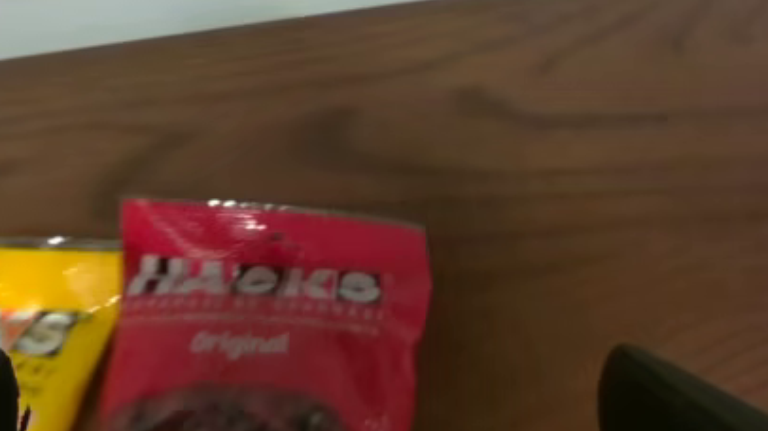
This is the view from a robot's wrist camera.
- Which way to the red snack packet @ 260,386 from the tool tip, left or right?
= left
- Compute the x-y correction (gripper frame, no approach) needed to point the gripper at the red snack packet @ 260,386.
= Left 1.2 centimeters, down 6.3 centimeters
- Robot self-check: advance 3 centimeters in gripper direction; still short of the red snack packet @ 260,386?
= Yes
